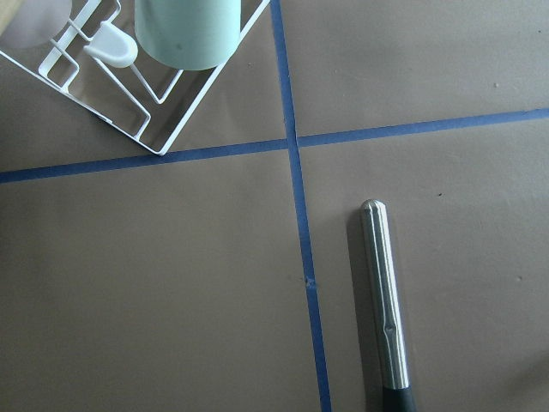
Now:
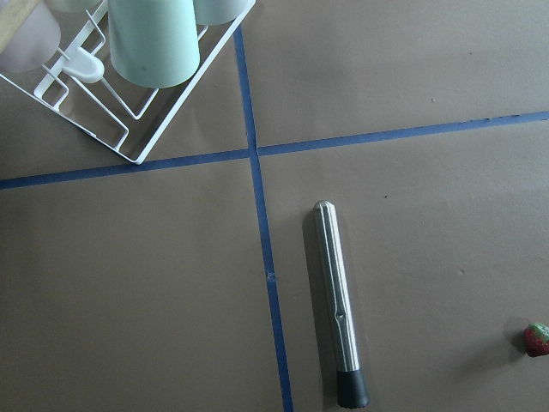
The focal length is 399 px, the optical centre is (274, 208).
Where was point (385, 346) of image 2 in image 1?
[434, 359]
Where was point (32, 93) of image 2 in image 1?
[35, 72]
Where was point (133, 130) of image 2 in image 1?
[155, 116]
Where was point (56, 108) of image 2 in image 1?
[64, 89]
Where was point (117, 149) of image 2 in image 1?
[137, 138]
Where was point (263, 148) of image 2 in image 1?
[304, 138]
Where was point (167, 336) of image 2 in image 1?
[196, 348]
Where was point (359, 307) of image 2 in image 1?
[408, 317]
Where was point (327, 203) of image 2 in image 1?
[377, 203]
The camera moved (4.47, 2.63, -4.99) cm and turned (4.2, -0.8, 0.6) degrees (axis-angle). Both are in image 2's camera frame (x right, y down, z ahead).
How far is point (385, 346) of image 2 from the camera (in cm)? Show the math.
Match in image 1: (434, 359)
Lens distortion: small
Corrected for the turn = (434, 359) rotated by (-4.2, 0.8, -0.6) degrees = (447, 393)
Parallax in x = 447 − 385 = 62 px
Pixels from centre = 447 − 274 = 173 px
Depth = (focal length × move right − pixels from centre × move ahead) ÷ parallax = (399 × 4.47 − 173 × (-4.99)) ÷ 62 = (1783.53 − (-863.27)) ÷ 62 = 2646.8 ÷ 62 = 42.7 cm
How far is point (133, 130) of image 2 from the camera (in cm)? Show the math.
Match in image 1: (155, 116)
Lens distortion: small
Corrected for the turn = (155, 116) rotated by (-4.2, 0.8, -0.6) degrees = (162, 148)
Parallax in x = 162 − 133 = 29 px
Pixels from centre = 162 − 274 = -112 px
Depth = (focal length × move right − pixels from centre × move ahead) ÷ parallax = (399 × 4.47 − (-112) × (-4.99)) ÷ 29 = (1783.53 − 558.88) ÷ 29 = 1224.65 ÷ 29 = 42.2 cm
